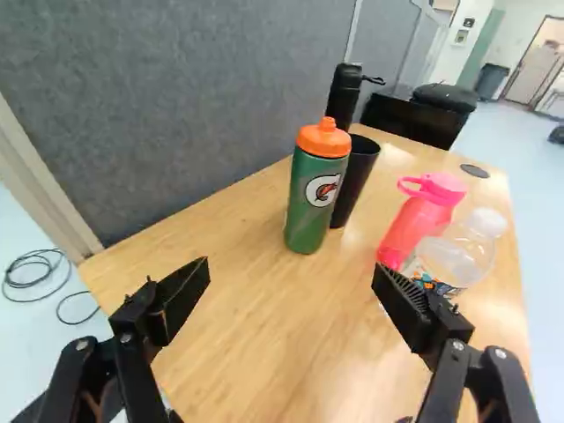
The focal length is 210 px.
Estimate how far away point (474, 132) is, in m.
3.305
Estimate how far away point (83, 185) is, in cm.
29.8
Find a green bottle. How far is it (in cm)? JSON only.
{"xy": [309, 196], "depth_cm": 29.3}
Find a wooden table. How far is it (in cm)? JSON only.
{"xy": [238, 307], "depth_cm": 29.7}
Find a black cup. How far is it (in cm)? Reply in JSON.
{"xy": [355, 176], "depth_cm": 35.1}
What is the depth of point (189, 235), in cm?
38.6
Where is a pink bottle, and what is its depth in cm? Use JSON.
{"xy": [420, 217], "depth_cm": 29.7}
